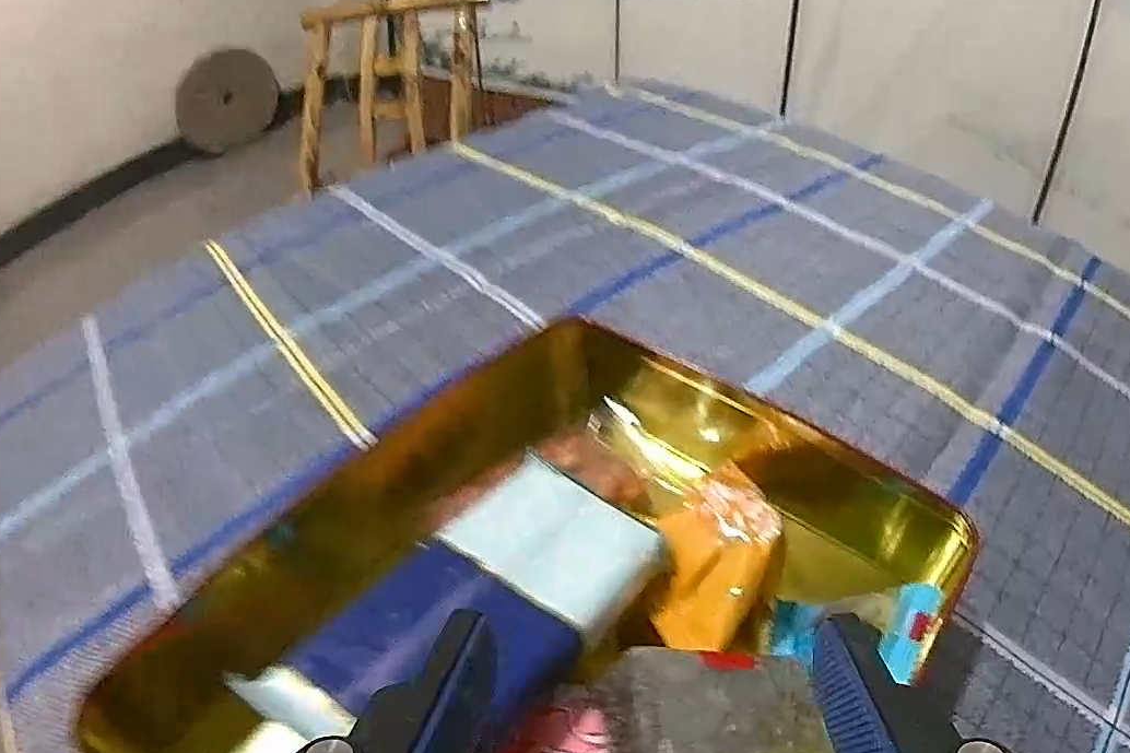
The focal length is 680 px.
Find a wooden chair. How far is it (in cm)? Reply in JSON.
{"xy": [392, 70], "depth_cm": 111.9}
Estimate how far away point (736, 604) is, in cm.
19.4
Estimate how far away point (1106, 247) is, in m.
0.827
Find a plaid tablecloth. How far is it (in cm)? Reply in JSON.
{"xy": [1086, 387], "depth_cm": 32.5}
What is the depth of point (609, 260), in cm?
38.4
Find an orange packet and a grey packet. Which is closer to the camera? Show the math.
Orange packet: at (720, 573), depth ≈ 19.8 cm
Grey packet: at (720, 720), depth ≈ 15.7 cm
Compare the depths: 15.7 < 19.8
Closer to the camera: grey packet
